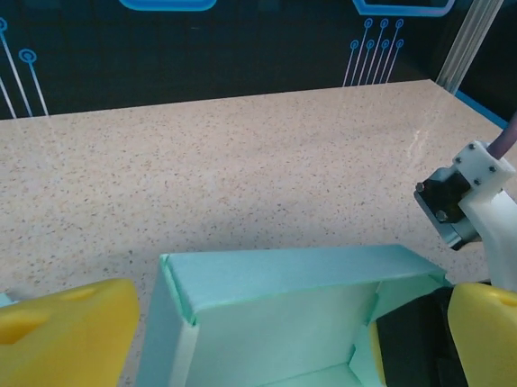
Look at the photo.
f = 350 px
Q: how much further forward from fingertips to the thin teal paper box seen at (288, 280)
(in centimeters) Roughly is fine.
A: 6 cm ahead.
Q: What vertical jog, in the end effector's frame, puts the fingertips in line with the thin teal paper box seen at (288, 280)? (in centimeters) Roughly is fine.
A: The gripper should go 5 cm down.
